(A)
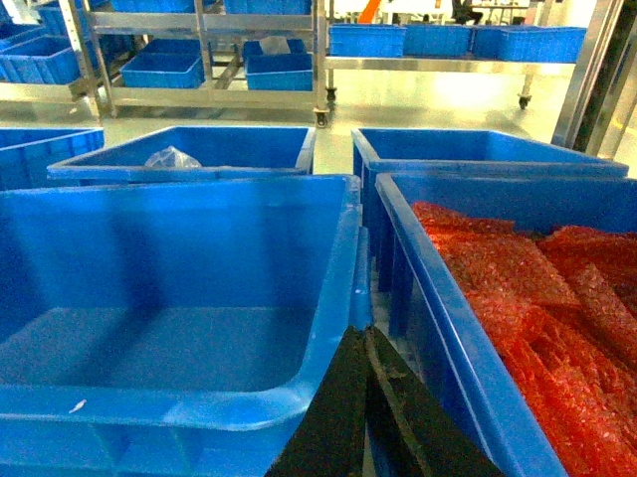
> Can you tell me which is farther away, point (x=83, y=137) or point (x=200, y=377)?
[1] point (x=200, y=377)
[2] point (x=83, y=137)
2
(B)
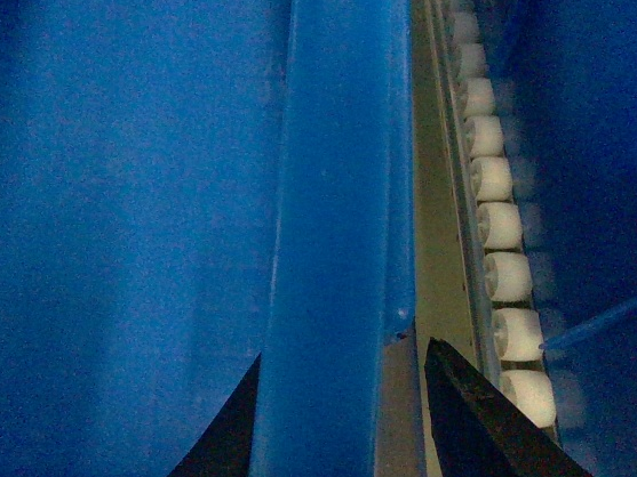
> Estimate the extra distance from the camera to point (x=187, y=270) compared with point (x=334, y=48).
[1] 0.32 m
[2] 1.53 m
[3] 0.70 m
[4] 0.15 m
4
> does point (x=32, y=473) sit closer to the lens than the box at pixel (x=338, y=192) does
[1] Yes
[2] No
2
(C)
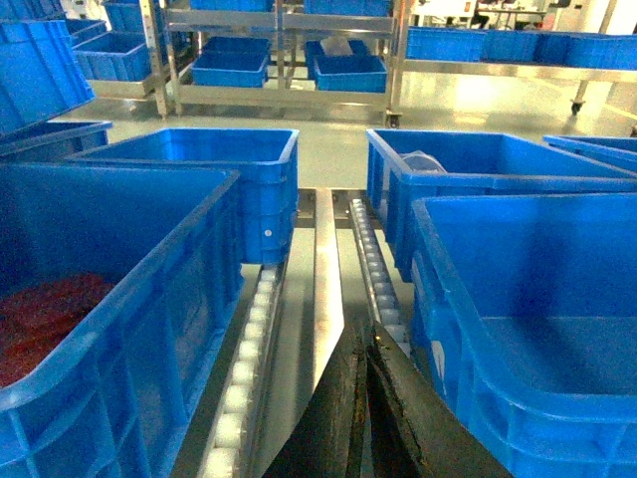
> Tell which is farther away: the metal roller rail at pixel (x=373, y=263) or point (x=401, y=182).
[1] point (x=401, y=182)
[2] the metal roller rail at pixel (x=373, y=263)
2
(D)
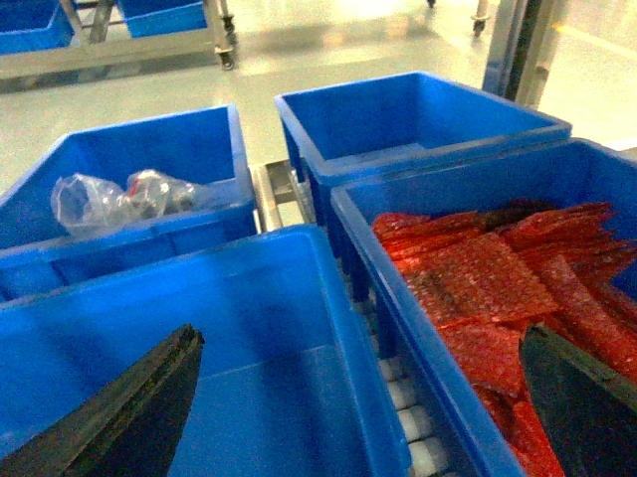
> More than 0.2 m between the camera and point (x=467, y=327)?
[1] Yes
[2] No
1
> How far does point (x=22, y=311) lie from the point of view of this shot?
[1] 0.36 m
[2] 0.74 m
1
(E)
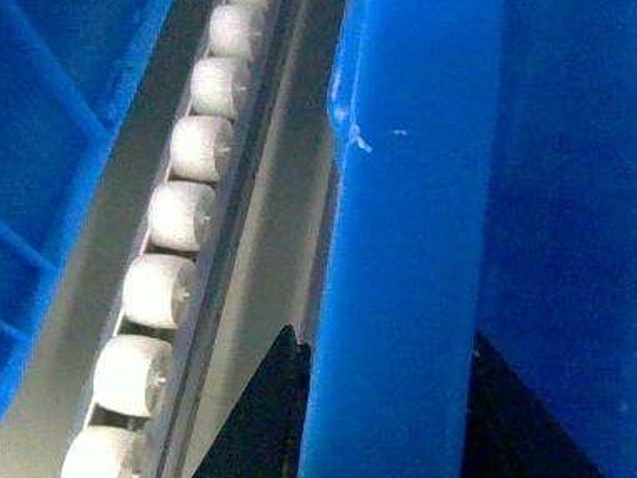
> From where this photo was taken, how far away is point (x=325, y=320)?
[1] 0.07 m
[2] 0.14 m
1
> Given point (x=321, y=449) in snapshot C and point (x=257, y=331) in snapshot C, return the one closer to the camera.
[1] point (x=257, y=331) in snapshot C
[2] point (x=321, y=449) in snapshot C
2
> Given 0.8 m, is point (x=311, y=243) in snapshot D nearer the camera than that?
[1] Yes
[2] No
1
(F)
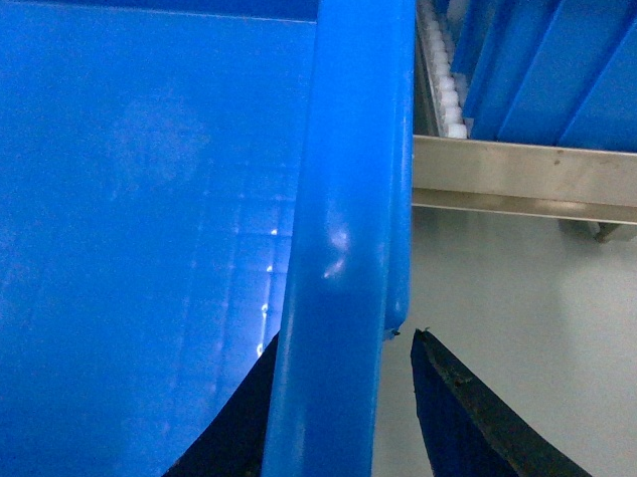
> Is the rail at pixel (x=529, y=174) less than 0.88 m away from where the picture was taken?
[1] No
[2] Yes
2
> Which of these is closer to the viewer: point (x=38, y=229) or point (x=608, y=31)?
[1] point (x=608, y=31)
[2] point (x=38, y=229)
2
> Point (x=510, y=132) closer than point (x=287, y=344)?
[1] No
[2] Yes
1
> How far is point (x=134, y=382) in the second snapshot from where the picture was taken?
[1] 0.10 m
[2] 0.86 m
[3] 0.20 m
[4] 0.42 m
3
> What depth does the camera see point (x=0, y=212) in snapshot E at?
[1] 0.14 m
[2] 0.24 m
2
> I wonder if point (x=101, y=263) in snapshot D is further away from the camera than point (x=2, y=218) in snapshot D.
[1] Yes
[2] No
2
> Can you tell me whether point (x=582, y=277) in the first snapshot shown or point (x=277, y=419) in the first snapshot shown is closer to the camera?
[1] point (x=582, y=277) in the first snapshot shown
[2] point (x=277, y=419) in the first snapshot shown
2
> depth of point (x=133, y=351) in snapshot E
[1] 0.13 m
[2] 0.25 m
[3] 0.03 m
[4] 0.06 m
2
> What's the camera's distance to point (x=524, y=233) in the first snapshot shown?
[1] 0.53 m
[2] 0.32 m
1
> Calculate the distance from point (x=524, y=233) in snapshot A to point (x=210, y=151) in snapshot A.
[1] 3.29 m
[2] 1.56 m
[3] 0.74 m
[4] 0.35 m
3
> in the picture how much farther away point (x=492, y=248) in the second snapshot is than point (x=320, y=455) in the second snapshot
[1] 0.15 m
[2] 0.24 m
2
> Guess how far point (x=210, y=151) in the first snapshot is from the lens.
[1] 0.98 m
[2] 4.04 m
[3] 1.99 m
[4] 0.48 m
1
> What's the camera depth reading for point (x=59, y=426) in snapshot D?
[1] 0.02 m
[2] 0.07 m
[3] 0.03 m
2
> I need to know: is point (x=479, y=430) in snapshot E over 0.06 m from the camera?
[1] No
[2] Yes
2
